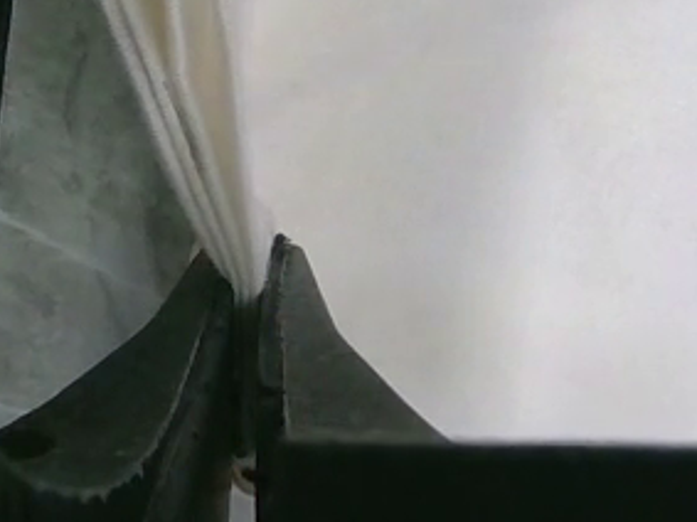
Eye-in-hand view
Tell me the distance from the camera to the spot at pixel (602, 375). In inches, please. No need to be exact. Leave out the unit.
8

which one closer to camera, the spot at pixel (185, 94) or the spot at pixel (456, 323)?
spot at pixel (185, 94)

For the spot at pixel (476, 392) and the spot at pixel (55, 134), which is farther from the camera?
spot at pixel (476, 392)

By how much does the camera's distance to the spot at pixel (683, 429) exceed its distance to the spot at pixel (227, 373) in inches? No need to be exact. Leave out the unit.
5

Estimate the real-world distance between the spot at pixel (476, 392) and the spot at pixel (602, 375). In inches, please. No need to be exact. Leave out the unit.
1

